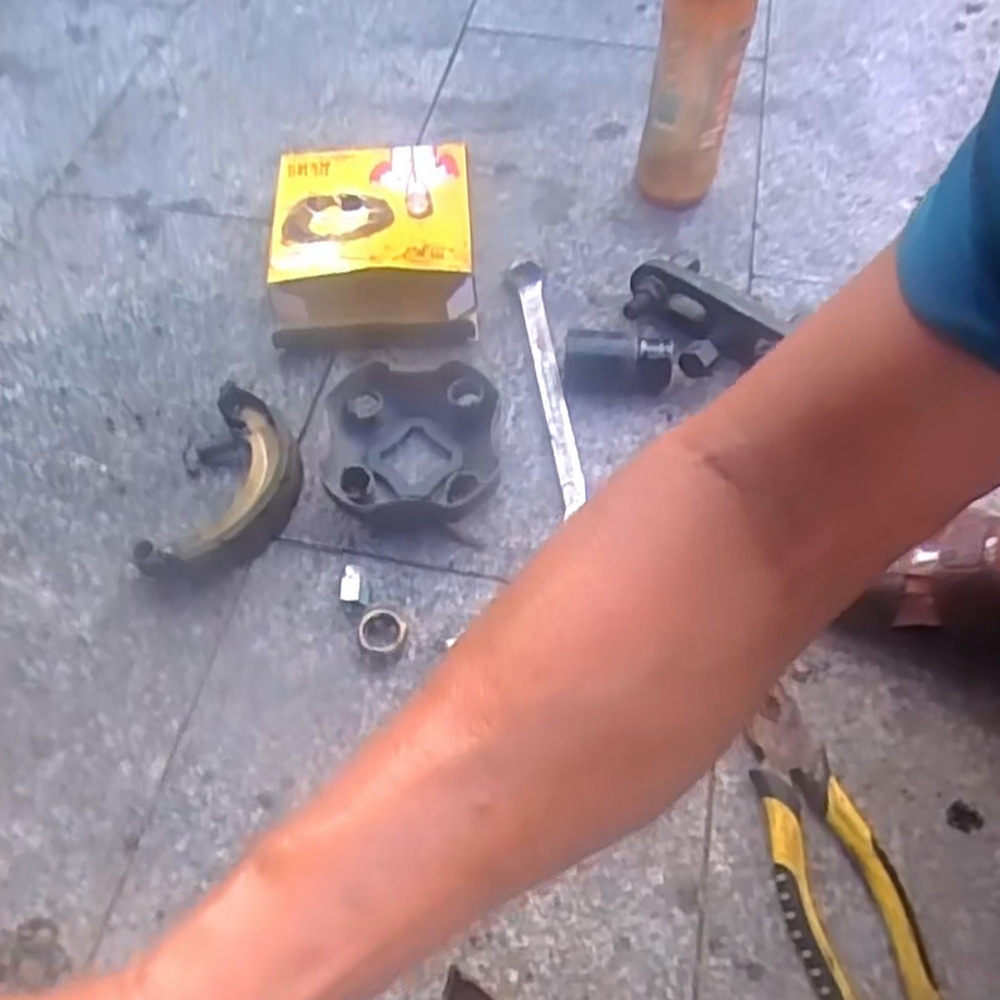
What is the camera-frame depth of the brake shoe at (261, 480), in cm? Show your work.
Opposite edges: (252, 392), (150, 575)
Real size across the view ≈ 13.9 cm
Apparent size = sqrt((252 - 150)^2 + (575 - 392)^2) = 210 px
Focal length ≈ 860 px
Distance from the camera = focal length * real size / apparent size = 860 * 13.9 / 210 = 56.9 cm
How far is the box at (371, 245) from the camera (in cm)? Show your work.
Opposite edges: (268, 245), (472, 245)
Real size across the view ≈ 16.1 cm
Apparent size = 472 - 268 = 204 px
Distance from the camera = focal length * real size / apparent size = 860 * 16.1 / 204 = 67.9 cm
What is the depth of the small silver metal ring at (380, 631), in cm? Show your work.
Opposite edges: (357, 631), (408, 631)
Real size across the view ≈ 3.1 cm
Apparent size = 408 - 357 = 51 px
Distance from the camera = focal length * real size / apparent size = 860 * 3.1 / 51 = 52.3 cm
